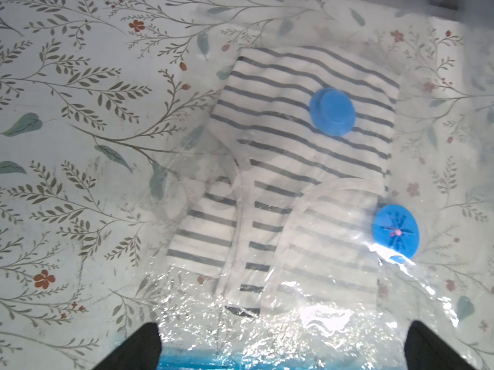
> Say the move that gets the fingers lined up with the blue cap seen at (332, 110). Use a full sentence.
Move 5.6 cm to the right and 3.9 cm up to align with the blue cap seen at (332, 110).
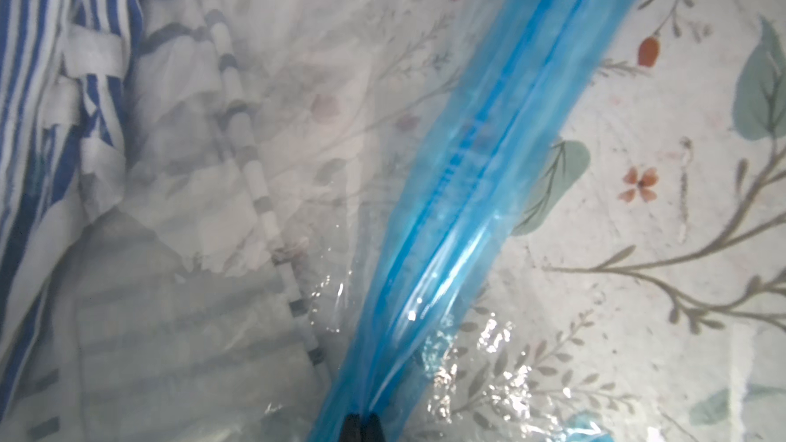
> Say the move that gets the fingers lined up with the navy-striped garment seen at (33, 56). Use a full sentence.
Move 13.6 cm to the left and 10.3 cm up to align with the navy-striped garment.
